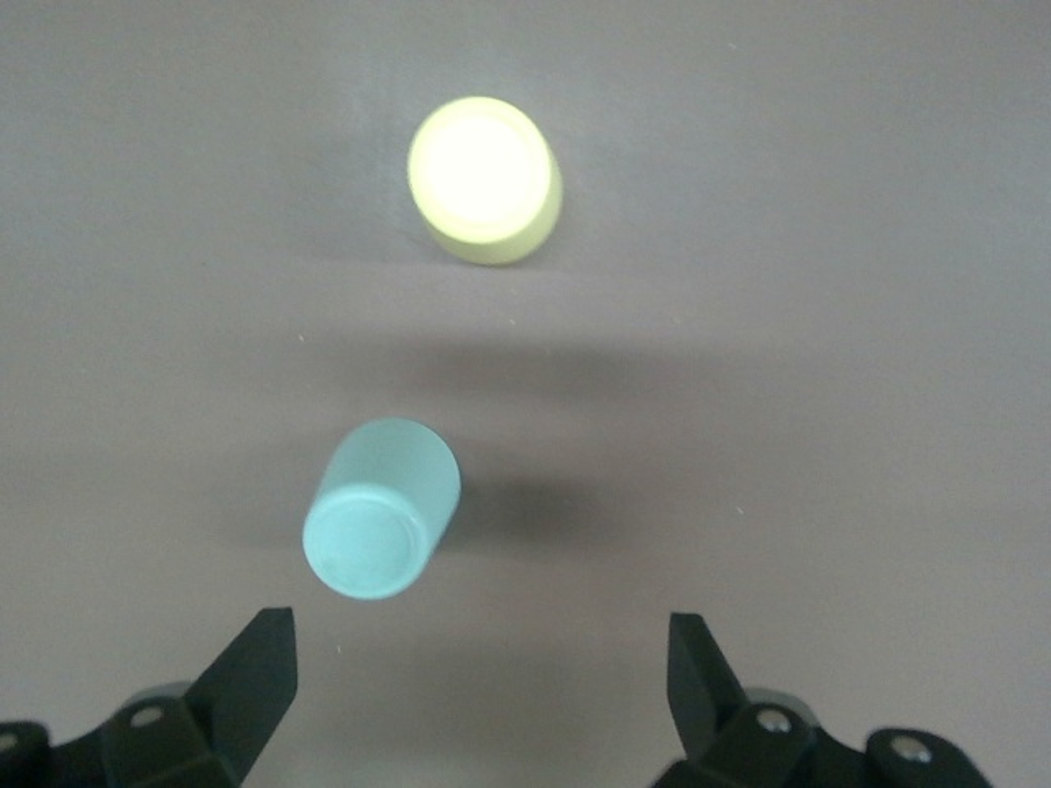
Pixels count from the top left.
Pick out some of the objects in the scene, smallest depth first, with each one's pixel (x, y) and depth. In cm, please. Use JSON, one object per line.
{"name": "yellow cup", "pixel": [483, 179], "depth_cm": 25.0}
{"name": "light blue cup", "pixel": [388, 494], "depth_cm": 27.8}

